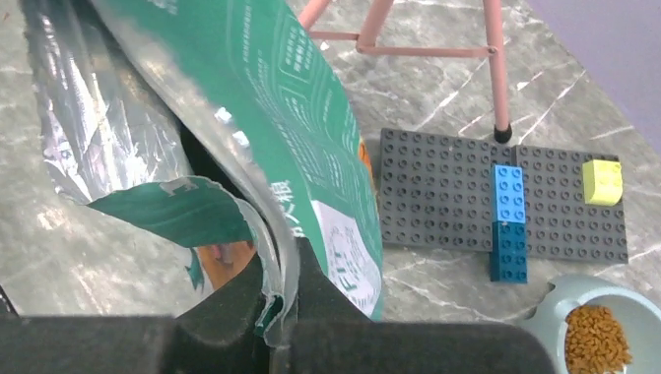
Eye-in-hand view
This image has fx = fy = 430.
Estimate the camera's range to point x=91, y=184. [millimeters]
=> 102 millimeters from the camera.
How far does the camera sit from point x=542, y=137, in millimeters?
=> Its depth is about 538 millimeters.
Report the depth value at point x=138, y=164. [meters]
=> 0.105 meters, roughly.
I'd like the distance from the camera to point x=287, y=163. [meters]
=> Close to 0.161 meters.
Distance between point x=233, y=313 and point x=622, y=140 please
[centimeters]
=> About 61.7 centimeters, straight-line.
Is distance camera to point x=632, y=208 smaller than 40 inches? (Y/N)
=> Y
